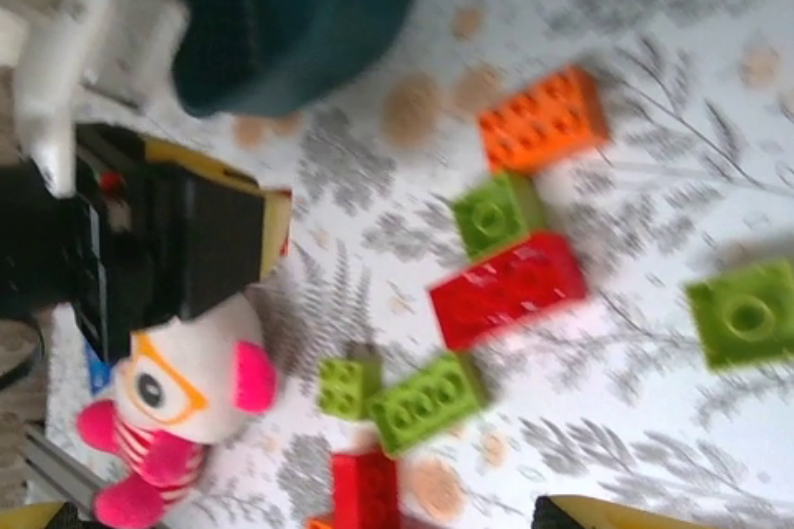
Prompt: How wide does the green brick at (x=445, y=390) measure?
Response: About 0.03 m, judging by the image.

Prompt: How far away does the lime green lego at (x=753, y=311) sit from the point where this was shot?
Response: Looks like 0.21 m.

